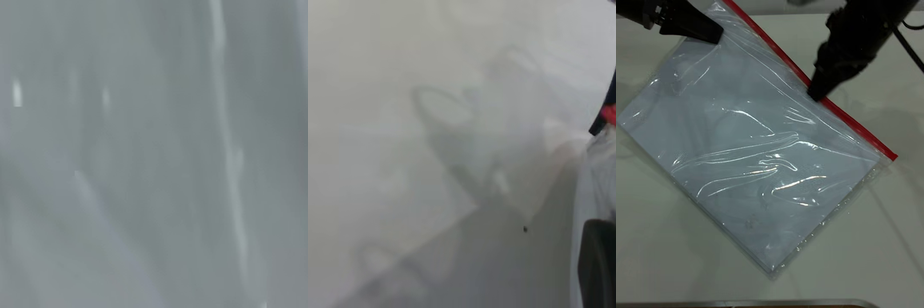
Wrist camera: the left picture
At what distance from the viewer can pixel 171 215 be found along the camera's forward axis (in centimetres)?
22.0

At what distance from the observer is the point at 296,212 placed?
21.3 cm

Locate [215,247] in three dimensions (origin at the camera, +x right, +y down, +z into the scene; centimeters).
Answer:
(1.6, 2.5, 21.8)

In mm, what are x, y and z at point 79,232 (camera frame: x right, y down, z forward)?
(-21, 22, 225)

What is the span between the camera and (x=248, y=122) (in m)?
0.215

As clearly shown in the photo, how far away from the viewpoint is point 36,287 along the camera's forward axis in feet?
0.750

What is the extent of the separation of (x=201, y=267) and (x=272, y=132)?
0.040 m

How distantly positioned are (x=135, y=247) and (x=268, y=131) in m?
0.048

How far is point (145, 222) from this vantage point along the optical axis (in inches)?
8.71

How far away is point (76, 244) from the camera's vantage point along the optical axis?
0.226m

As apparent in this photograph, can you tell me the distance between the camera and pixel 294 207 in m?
0.213

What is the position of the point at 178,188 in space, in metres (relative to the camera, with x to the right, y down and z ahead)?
(0.006, 0.009, 0.219)

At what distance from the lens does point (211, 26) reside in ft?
0.709

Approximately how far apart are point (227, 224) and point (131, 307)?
0.035m

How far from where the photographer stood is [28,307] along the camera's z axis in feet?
0.752
